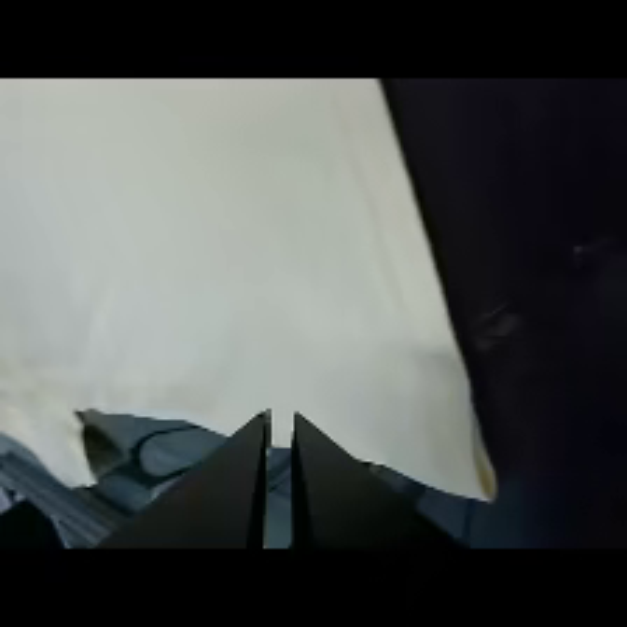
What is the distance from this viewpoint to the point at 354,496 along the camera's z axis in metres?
0.140

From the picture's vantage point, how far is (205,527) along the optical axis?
12.7cm

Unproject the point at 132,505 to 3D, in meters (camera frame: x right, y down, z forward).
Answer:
(-0.125, 0.141, 0.576)

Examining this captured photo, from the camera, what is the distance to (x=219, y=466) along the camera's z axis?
0.511ft

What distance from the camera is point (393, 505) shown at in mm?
136

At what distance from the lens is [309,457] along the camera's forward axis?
0.537ft

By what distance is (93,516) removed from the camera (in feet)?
2.199

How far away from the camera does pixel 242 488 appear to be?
0.146 metres

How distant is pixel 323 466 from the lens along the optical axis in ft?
0.517

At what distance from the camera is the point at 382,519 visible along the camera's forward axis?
130 millimetres

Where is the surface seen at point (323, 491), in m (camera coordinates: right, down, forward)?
(0.012, 0.032, 0.145)

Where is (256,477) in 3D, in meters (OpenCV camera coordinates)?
(-0.004, 0.032, 0.161)
